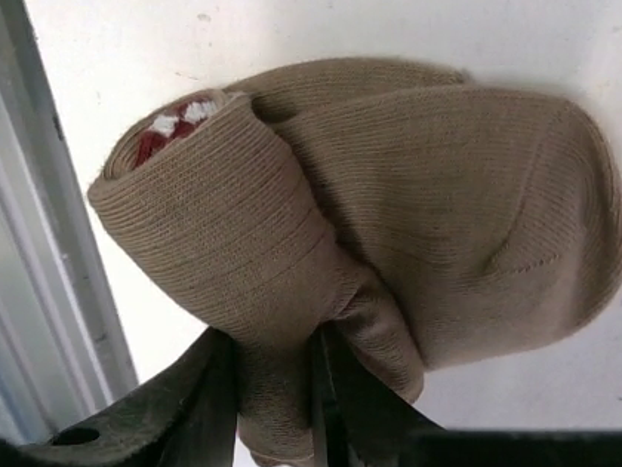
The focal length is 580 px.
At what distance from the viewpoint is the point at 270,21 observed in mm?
125

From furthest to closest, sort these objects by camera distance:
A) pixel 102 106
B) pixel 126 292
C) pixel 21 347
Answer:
pixel 21 347
pixel 126 292
pixel 102 106

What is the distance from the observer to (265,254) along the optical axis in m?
0.119

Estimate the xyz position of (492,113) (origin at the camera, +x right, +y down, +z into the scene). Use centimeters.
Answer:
(3.4, -2.2, 11.0)

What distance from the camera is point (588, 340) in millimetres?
143

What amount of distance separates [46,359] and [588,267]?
0.209m

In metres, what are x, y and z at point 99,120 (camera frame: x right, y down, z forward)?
(-0.057, -0.030, 0.157)

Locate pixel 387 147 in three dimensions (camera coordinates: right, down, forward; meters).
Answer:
(0.015, -0.017, 0.118)

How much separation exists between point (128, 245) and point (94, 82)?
0.181 feet

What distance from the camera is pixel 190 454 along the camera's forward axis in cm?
7.7

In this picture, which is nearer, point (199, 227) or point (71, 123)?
point (199, 227)

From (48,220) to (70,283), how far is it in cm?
2.7

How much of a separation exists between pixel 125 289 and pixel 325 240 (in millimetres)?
97

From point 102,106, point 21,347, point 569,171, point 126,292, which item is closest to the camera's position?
point 569,171

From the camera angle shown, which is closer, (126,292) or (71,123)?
(71,123)

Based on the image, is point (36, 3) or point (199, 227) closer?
point (199, 227)

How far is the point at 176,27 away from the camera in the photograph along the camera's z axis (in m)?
0.133

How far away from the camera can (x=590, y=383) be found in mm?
151

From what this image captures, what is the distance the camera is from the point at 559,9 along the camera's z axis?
10.6 cm

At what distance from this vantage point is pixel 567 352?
148mm

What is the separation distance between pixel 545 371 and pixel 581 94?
0.249 feet

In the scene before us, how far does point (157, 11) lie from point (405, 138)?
6.4cm

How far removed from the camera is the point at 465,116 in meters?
0.112
